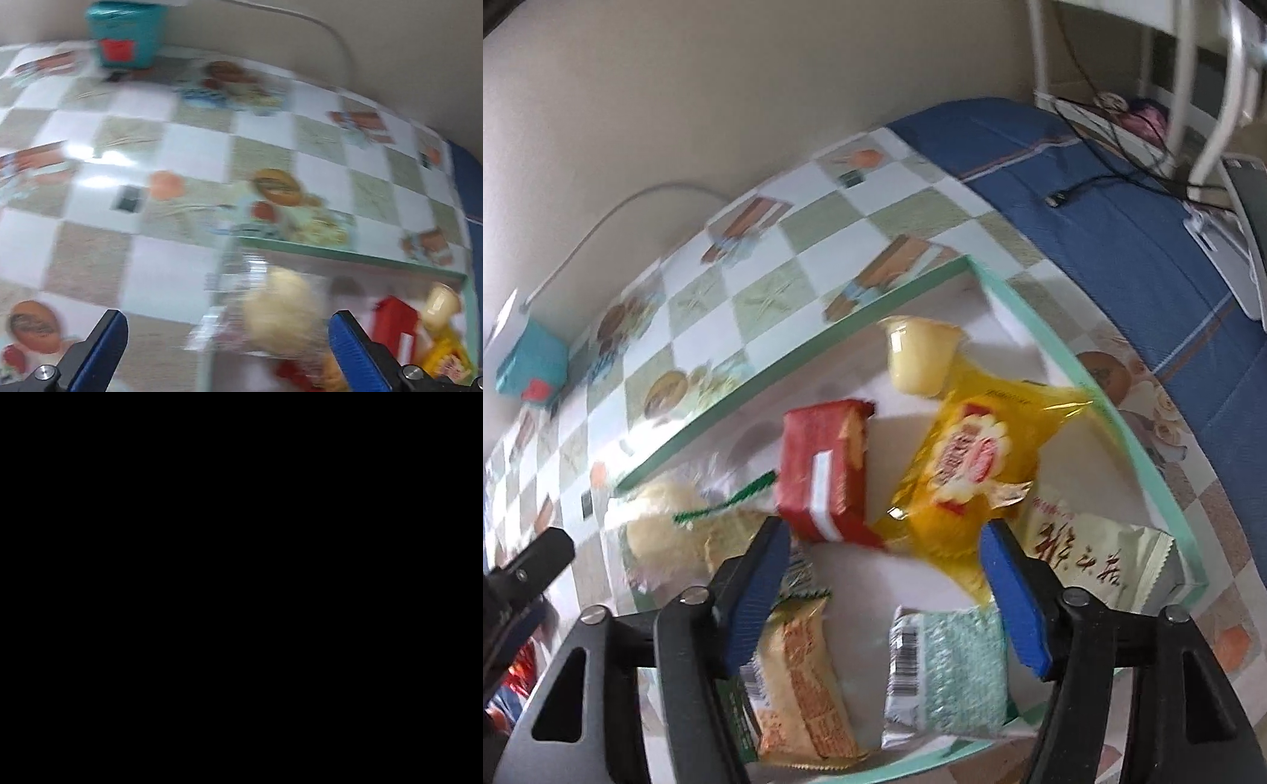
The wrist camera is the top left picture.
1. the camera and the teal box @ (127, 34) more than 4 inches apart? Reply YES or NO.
YES.
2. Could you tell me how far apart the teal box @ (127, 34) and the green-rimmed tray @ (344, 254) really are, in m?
From the teal box @ (127, 34) to the green-rimmed tray @ (344, 254) it is 0.302 meters.
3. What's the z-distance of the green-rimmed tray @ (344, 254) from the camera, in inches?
In camera coordinates, the green-rimmed tray @ (344, 254) has a depth of 8.5 inches.
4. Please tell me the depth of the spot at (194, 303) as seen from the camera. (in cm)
Relative to the camera, the spot at (194, 303) sits at a depth of 19.5 centimeters.
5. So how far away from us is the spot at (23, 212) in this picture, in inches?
The spot at (23, 212) appears at a camera distance of 7.6 inches.
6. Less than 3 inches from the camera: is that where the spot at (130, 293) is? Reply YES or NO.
NO.
